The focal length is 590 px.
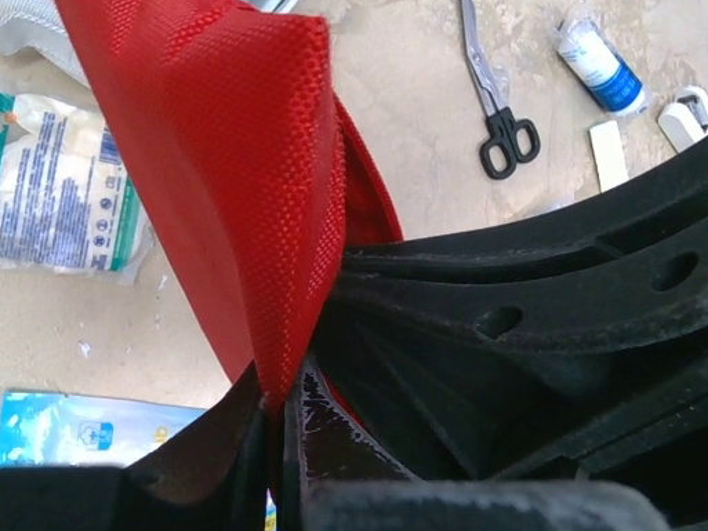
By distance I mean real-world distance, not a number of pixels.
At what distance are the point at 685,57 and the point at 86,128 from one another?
1.855ft

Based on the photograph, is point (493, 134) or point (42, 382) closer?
point (42, 382)

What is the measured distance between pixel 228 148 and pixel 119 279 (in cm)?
24.9

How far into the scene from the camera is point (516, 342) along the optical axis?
4.20 inches

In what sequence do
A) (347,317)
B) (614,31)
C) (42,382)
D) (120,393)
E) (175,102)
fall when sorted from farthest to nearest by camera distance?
(614,31) > (120,393) > (42,382) > (347,317) > (175,102)

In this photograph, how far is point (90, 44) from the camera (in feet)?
0.350

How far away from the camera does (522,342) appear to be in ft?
0.348

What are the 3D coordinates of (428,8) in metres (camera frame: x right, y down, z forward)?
(0.053, -0.185, 0.429)

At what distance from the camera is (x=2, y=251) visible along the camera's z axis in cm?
27.9

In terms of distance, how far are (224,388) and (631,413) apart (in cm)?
28.2

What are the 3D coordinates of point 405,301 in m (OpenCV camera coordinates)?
(0.011, 0.008, 0.131)

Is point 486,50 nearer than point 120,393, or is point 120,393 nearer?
point 120,393

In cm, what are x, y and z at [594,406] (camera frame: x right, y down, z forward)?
(4.1, 2.4, 10.5)

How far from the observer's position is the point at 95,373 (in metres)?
0.309

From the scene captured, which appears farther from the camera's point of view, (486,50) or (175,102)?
(486,50)

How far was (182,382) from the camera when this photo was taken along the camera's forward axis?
1.094 feet

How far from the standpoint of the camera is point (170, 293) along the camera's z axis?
1.083 ft

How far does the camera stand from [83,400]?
30.2cm

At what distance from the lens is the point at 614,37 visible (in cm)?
53.8

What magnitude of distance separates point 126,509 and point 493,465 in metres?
0.103

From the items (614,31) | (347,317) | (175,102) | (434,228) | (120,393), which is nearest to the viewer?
(175,102)

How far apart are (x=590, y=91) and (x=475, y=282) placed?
0.449 m

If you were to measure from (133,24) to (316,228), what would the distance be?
4.7 cm
